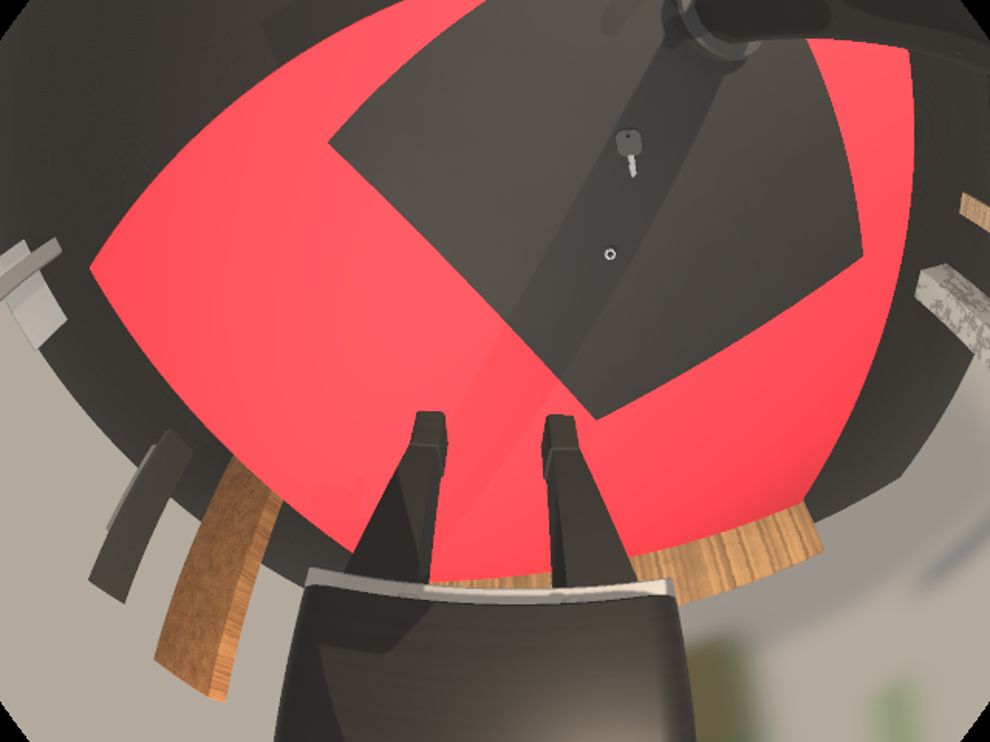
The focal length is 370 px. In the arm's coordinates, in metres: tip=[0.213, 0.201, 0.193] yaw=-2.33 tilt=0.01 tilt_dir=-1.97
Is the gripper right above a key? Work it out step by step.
Key: at (628, 146)
Where the gripper would land: (498, 217)
Offset right in the image ≈ 0.110 m
Offset up in the image ≈ 0.076 m
Image right, in the arm's axes = (cos(yaw), sin(yaw)) = (cos(-2.33), sin(-2.33)) = (-0.688, -0.725)
Image up, in the arm's axes = (-sin(yaw), cos(yaw)) = (0.725, -0.688)
Move = offset right × image right + offset up × image up = 0.110 × (-0.688, -0.725) + 0.076 × (0.725, -0.688) = (-0.021, -0.132) m
New position = tip + move = (0.213, 0.201) + (-0.021, -0.132) = (0.192, 0.069) m
Distance to move = √((-0.021)² + (-0.132)²) = 0.134 m
Lined up (within 0.02 m)? 0.134 ≥ 0.02, so no
